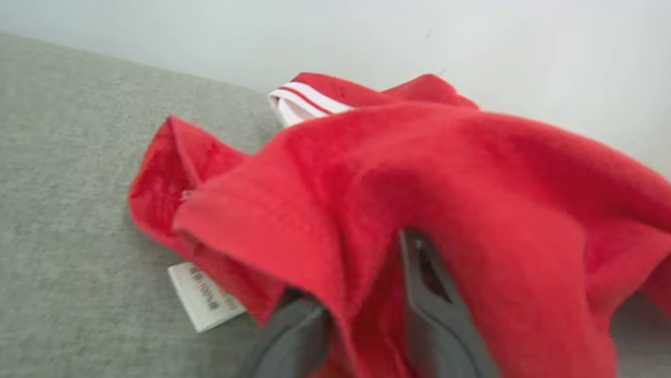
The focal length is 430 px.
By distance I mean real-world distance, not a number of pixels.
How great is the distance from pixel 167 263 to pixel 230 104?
116 millimetres

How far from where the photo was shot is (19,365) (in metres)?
0.093

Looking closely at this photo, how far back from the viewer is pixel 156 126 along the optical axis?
18.2cm

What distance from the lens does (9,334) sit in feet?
0.320

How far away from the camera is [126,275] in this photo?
0.393 ft

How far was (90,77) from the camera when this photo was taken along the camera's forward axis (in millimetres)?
197

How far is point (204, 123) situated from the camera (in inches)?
7.83

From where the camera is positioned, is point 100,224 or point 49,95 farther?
point 49,95

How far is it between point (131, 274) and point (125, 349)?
0.023 meters

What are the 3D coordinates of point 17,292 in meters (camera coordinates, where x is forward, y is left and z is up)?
(0.106, 0.077, -0.025)

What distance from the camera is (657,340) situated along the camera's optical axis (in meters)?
0.184

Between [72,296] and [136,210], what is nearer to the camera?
[72,296]

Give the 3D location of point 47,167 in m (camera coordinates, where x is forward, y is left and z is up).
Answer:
(0.140, 0.092, 0.007)

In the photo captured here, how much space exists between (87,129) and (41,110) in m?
0.019

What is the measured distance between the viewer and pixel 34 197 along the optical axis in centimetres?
12.9

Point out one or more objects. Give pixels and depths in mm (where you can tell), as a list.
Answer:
- garment [501,231]
- white label [205,295]: 123 mm

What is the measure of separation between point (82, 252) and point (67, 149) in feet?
0.158
